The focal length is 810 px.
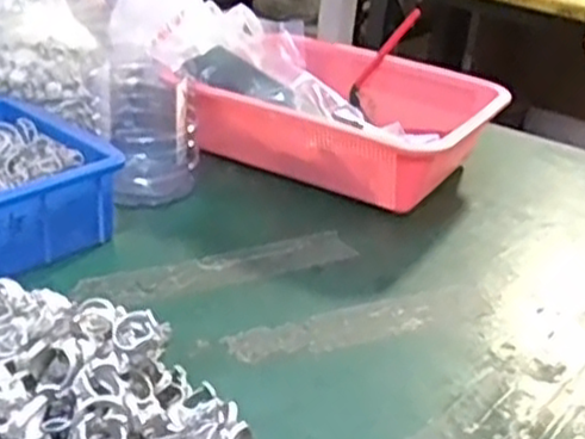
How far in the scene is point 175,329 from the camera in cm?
54.5

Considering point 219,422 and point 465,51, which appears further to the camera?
point 465,51

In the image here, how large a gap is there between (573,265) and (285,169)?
26.7cm

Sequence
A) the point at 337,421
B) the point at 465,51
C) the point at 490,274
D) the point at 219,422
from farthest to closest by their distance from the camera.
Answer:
1. the point at 465,51
2. the point at 490,274
3. the point at 337,421
4. the point at 219,422

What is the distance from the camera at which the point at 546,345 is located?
0.553 metres

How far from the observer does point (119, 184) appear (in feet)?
2.353

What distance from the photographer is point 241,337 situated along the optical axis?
0.545 meters

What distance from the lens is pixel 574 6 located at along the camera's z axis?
59.91 inches

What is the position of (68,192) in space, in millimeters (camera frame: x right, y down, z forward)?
(-163, -20, 601)

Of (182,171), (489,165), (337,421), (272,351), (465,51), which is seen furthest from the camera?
(465,51)

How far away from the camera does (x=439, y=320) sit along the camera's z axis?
578 millimetres

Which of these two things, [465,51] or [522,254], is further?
[465,51]

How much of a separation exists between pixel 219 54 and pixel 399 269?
30.9 centimetres

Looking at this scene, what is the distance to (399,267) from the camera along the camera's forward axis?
2.121 feet

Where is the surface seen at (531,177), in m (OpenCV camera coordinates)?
(0.242, -0.043, 0.813)

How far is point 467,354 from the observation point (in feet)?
1.788

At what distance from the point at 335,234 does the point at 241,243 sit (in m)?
0.080

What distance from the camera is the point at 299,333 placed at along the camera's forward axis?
553 mm

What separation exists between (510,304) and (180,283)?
24.5 cm

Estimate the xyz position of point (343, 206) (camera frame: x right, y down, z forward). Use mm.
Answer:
(46, -11, 722)

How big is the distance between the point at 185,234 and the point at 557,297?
301mm

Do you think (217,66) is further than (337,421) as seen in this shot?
Yes

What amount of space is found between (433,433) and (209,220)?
0.300 meters
